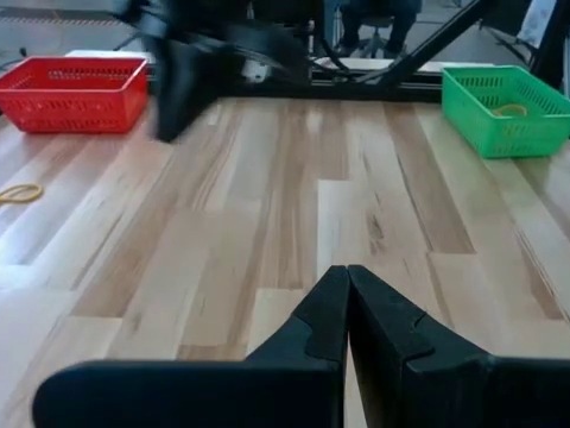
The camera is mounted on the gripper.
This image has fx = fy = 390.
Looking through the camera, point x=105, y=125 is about 470 millimetres away.
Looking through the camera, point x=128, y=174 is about 409 millimetres away.
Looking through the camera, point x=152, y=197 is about 377 millimetres away.
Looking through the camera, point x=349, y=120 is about 496 millimetres away.
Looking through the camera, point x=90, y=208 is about 365 millimetres away.
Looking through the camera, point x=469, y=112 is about 429 millimetres away.
